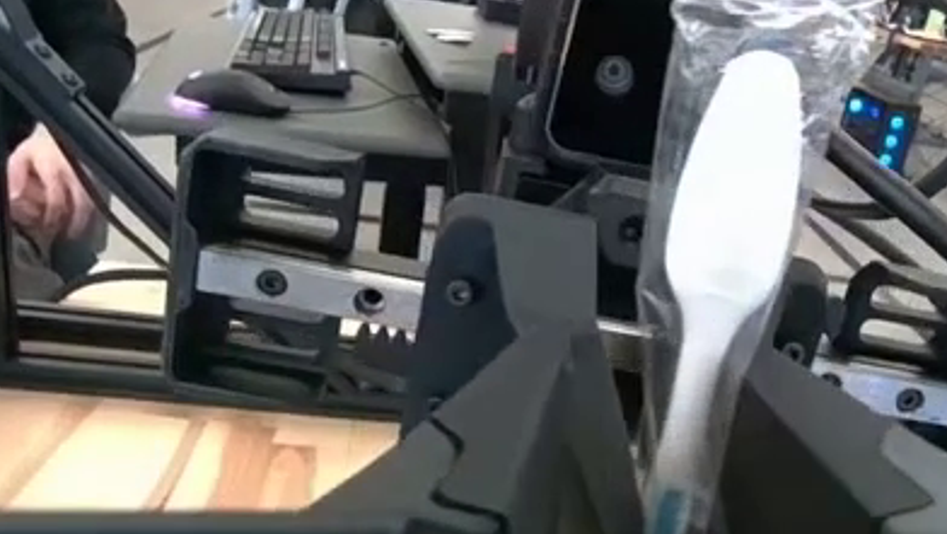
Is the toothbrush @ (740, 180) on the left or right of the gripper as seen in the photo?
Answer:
right
